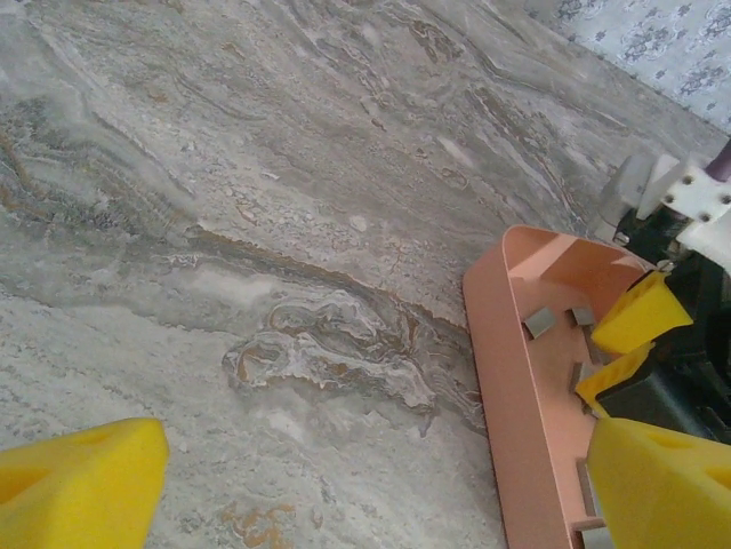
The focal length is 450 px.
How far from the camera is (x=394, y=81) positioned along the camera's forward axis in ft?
1.060

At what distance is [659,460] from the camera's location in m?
0.071

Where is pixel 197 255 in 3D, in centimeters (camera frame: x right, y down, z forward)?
(-7.8, -0.9, 20.0)

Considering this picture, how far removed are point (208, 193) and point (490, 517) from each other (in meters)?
0.206

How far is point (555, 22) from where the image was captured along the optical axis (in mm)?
513

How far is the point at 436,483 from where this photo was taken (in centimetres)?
20.8

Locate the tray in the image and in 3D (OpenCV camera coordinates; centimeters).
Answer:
(514, 378), at (6.9, 4.9, 21.4)

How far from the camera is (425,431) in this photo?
0.217m

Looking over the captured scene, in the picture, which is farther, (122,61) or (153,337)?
(122,61)

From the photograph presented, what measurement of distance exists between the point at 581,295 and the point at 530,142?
0.142 meters

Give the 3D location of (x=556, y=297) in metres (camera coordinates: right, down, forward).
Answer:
(0.126, 0.015, 0.304)

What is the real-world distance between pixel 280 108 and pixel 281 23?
0.075 m

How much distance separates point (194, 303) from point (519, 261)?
0.189 m

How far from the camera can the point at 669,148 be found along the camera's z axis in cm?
52.4

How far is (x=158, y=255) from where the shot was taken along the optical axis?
0.192 m

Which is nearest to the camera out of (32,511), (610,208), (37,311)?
(32,511)

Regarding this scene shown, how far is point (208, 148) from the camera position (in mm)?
226

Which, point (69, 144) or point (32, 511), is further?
point (69, 144)
